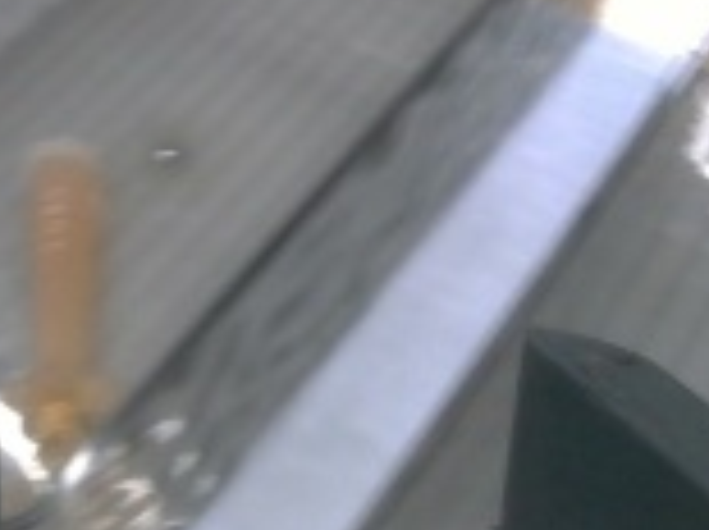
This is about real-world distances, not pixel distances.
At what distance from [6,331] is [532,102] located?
168 mm

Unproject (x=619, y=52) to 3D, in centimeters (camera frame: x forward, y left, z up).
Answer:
(33.2, -7.9, 6.5)

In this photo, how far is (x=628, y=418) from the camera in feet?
0.284

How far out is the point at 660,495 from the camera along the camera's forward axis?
0.268 feet

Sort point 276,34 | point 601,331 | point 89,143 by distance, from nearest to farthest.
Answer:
point 601,331 → point 89,143 → point 276,34

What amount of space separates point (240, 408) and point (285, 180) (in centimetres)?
9.3

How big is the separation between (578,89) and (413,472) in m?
0.187

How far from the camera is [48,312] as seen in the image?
0.253 meters

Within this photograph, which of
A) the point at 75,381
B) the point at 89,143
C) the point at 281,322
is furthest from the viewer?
the point at 89,143

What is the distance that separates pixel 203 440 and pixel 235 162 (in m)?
0.113

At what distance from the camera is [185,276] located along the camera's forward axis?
26.9 cm

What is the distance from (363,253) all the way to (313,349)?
0.027 metres

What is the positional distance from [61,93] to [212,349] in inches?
6.16

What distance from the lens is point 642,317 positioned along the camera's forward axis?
27.4 centimetres

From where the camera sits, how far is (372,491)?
0.238m

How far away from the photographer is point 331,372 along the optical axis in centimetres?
25.6

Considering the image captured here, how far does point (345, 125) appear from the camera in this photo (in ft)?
1.001

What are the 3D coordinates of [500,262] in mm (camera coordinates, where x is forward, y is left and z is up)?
(281, -38, 0)

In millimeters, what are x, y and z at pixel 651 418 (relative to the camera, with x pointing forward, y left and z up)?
(87, -24, -13)

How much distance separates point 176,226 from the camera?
0.912ft

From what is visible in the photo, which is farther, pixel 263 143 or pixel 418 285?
pixel 263 143

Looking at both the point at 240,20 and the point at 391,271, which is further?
the point at 240,20

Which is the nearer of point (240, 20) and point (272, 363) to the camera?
point (272, 363)
